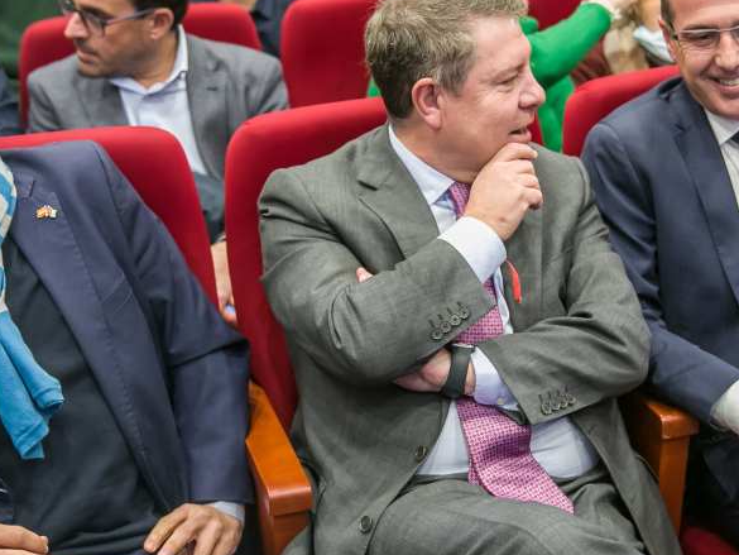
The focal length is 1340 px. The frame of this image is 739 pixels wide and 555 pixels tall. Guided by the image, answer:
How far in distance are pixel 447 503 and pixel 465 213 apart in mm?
376

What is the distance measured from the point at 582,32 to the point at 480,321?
106cm

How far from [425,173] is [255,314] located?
0.35 meters

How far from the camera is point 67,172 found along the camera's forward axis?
75.3 inches

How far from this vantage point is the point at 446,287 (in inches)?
67.5

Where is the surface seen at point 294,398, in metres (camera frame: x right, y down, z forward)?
(-0.11, 0.18, 2.05)

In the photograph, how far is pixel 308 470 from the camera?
6.15 ft

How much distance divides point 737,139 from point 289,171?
2.29 feet

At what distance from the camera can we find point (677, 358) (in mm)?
1859

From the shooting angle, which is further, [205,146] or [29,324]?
[205,146]

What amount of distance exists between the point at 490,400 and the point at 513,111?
39cm

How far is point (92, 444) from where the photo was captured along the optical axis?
1838 millimetres

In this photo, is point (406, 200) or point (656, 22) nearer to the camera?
point (406, 200)

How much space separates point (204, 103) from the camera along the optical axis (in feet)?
9.39

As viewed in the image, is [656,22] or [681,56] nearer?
[681,56]

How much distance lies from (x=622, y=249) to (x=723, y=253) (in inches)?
5.9

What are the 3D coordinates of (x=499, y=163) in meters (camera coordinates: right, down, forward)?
(0.17, -0.15, 1.79)

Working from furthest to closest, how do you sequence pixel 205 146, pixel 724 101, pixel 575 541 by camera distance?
pixel 205 146 > pixel 724 101 > pixel 575 541

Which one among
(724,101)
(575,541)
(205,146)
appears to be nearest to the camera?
(575,541)

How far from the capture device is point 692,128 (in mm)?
2022

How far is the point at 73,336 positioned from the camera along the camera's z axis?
185cm

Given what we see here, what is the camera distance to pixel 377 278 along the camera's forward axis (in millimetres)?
1739

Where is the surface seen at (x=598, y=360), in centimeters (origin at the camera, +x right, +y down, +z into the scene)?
(30, 11, 177)
